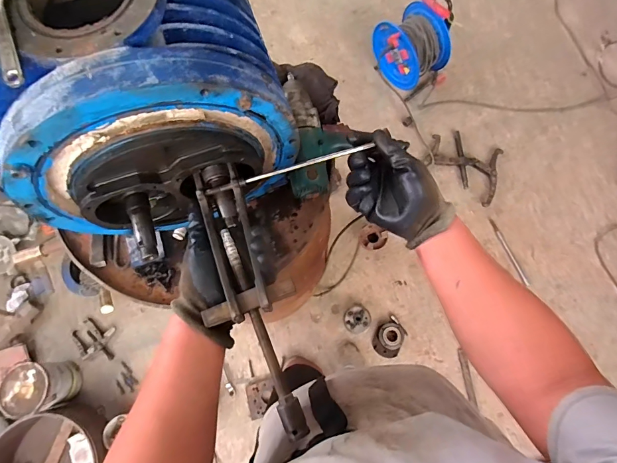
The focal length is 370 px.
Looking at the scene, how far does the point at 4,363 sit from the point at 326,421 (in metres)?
1.669

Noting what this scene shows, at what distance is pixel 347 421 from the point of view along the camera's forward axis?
433mm

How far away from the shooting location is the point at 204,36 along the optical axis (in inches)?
16.65

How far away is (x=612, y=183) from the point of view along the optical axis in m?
1.741

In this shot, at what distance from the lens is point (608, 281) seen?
1.621 meters

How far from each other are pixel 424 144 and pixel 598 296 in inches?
39.42

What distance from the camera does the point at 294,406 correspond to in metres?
0.412

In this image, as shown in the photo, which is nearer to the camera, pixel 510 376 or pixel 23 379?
pixel 510 376

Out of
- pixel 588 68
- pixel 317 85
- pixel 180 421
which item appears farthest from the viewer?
pixel 588 68

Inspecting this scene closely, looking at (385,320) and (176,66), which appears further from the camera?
(385,320)

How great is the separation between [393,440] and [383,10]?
2295 mm

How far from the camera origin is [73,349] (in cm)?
157.5

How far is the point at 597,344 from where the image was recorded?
1.581 m

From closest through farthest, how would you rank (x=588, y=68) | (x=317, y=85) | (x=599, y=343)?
(x=317, y=85) → (x=599, y=343) → (x=588, y=68)

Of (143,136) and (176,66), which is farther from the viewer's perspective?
(143,136)

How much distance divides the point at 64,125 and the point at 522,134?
2.012 m

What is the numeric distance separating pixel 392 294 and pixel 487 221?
55.2cm

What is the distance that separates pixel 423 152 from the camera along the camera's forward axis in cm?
177.9

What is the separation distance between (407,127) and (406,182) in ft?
4.841

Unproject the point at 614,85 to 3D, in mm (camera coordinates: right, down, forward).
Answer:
(1655, -792, 1983)

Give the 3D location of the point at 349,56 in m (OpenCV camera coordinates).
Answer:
(0.216, -0.911, 1.907)

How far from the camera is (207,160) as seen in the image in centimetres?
45.6

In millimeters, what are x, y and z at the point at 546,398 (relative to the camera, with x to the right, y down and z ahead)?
(248, 174, 388)
